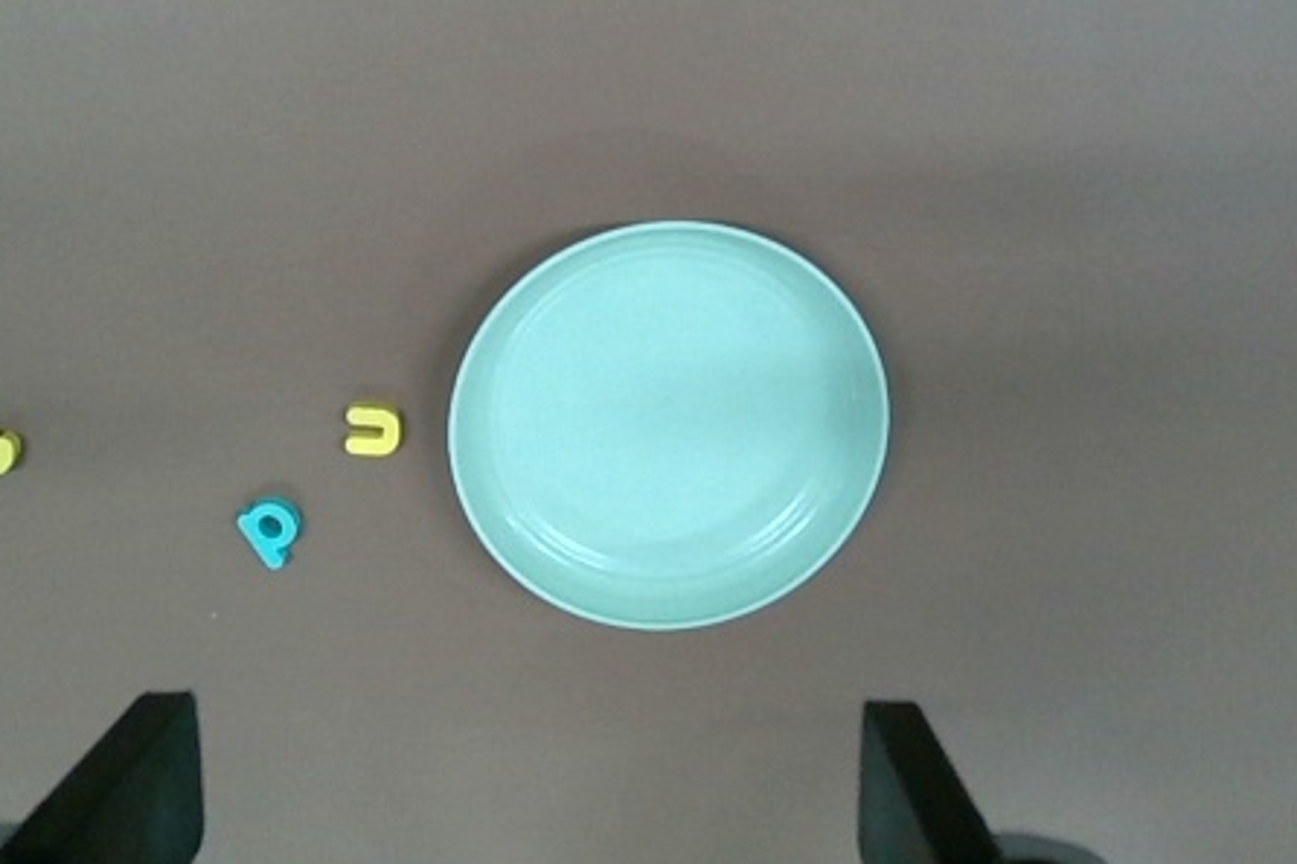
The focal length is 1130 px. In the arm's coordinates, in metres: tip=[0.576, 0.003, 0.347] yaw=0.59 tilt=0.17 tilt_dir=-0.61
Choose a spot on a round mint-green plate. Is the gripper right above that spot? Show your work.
Round mint-green plate: at (670, 426)
Going straight down, the gripper lands at: (534, 240)
Gap right in the image ≈ 0.062 m
Gap up in the image ≈ -0.089 m
Image right, in the arm's axes = (cos(yaw), sin(yaw)) = (cos(0.59), sin(0.59)) = (0.831, 0.556)
Image up, in the arm's axes = (-sin(yaw), cos(yaw)) = (-0.556, 0.831)
Move = gap right × image right + gap up × image up = 0.062 × (0.831, 0.556) + (-0.089) × (-0.556, 0.831) = (0.101, -0.039) m
Goal = tip + move = (0.576, 0.003) + (0.101, -0.039) = (0.677, -0.036) m
Distance to move = √(0.101² + (-0.039)²) = 0.108 m
Lined up (within 0.02 m)? 0.108 ≥ 0.02, so no
